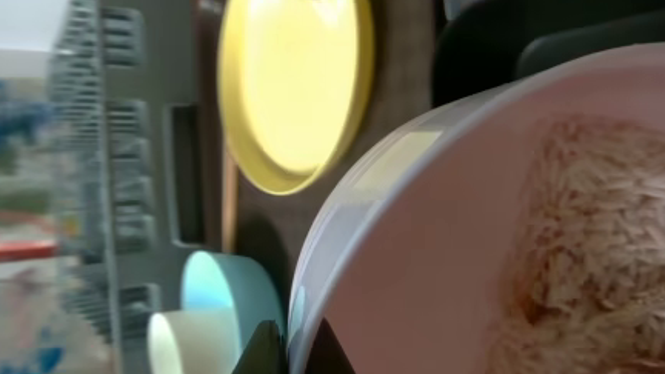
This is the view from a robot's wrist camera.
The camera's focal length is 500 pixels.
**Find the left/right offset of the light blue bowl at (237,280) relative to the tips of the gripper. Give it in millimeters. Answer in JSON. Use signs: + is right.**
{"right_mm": -36}

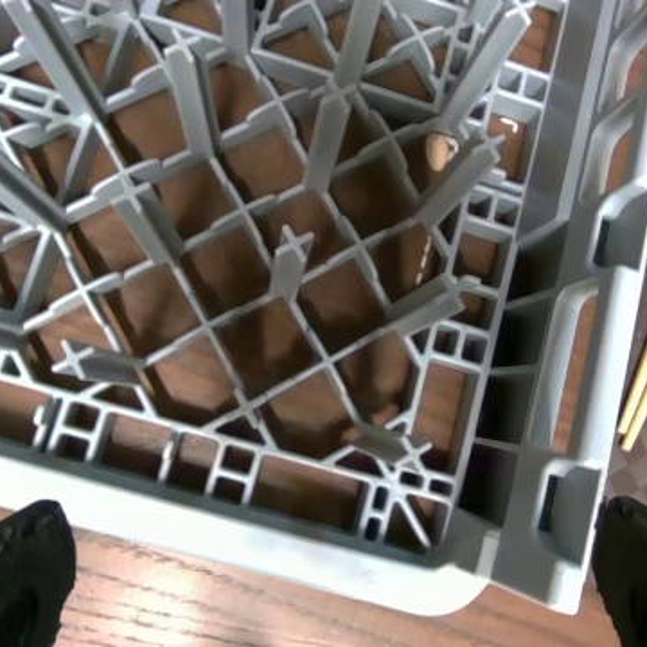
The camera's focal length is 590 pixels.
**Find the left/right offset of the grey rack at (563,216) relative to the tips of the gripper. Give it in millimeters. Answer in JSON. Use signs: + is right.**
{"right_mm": 98}

